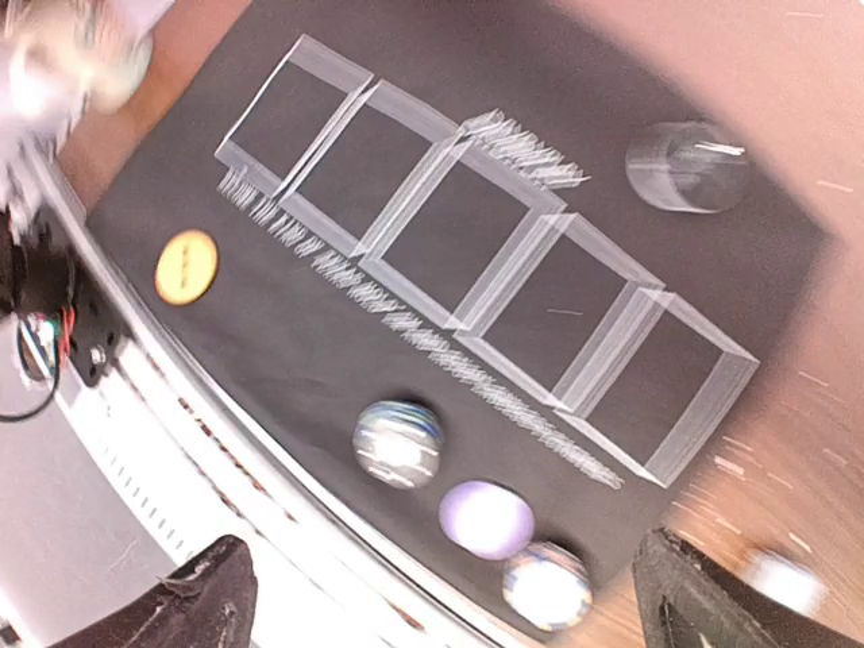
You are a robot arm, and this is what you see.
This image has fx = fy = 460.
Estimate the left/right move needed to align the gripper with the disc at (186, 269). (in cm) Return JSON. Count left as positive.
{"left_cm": 18.7}
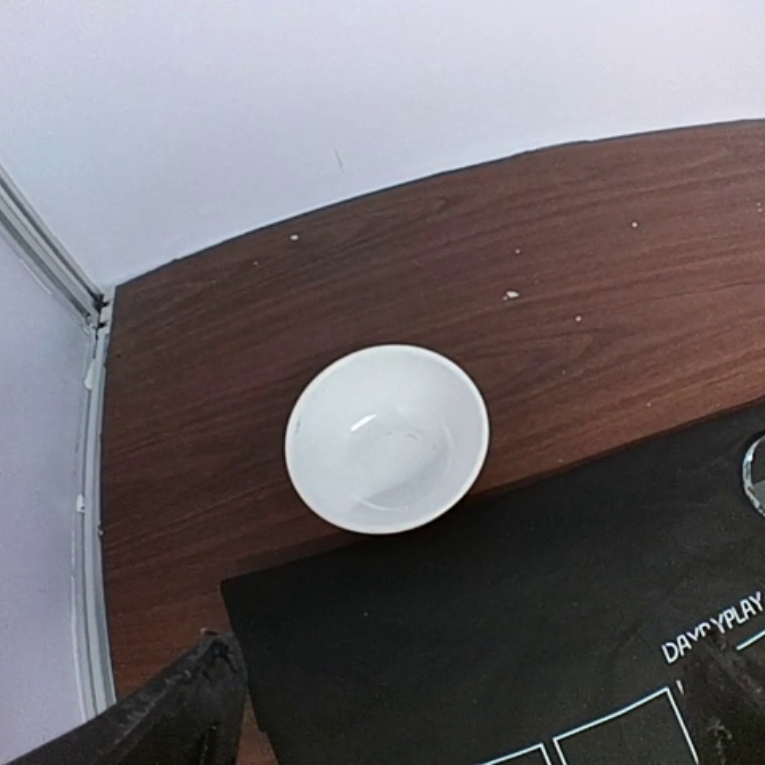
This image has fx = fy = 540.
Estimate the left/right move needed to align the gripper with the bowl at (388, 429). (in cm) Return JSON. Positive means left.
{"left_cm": 5.0}
